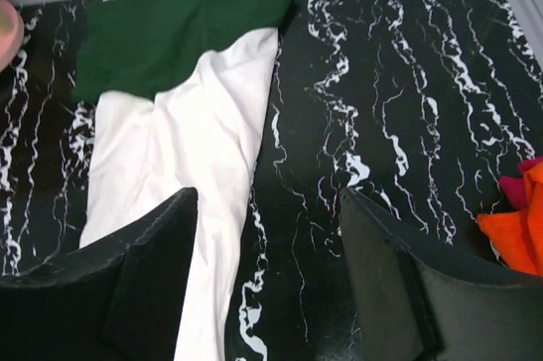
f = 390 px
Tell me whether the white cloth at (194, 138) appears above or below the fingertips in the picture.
above
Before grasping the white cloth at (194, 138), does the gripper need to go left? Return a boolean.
true
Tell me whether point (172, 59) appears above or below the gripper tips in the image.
above
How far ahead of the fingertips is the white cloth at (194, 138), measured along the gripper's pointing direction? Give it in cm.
~23.0 cm
